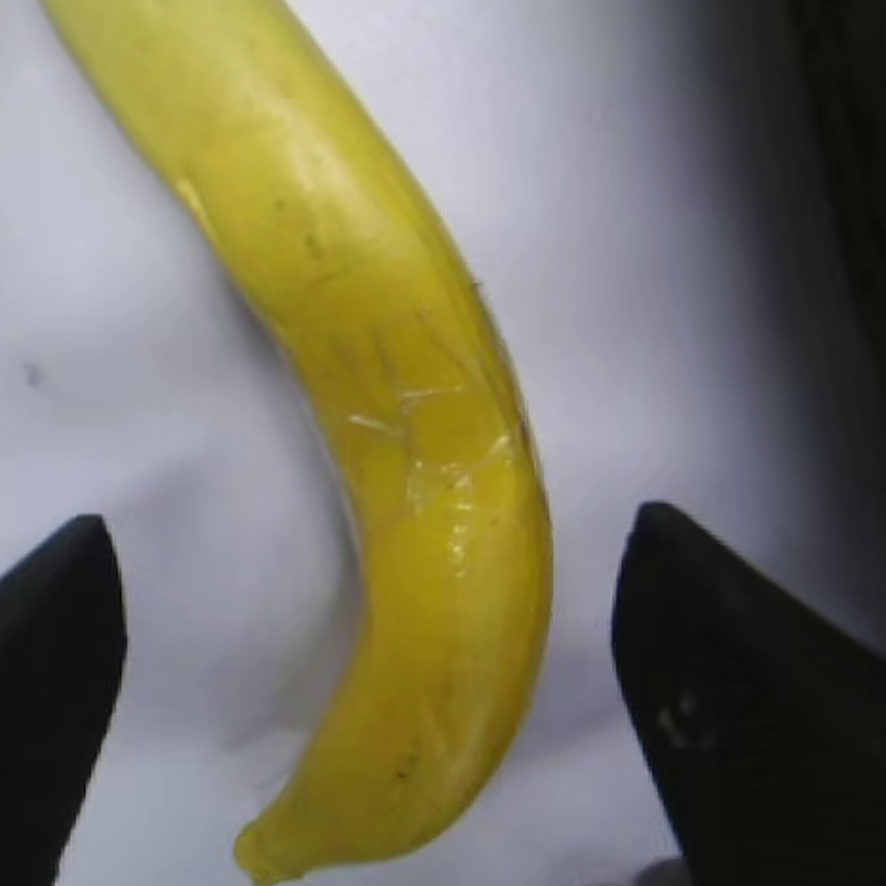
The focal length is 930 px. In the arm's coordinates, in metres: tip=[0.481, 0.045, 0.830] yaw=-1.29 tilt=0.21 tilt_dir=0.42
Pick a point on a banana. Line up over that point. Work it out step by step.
Banana: pixel (383, 409)
Where the gripper would land: (376, 567)
Gap right in the image ≈ 0.001 m
Gap up in the image ≈ 0.023 m
Image right, in the arm's axes = (cos(yaw), sin(yaw)) = (cos(-1.29), sin(-1.29)) = (0.277, -0.961)
Image up, in the arm's axes = (-sin(yaw), cos(yaw)) = (0.961, 0.277)
Move = gap right · image right + gap up · image up = 0.001 · (0.277, -0.961) + 0.023 · (0.961, 0.277) = (0.022, 0.005) m
Target = tip + move = (0.481, 0.045) + (0.022, 0.005) = (0.503, 0.050) m
Length of the move = √(0.022² + 0.005²) = 0.023 m
Lined up already (within 0.02 m)? 0.023 ≥ 0.02, so no
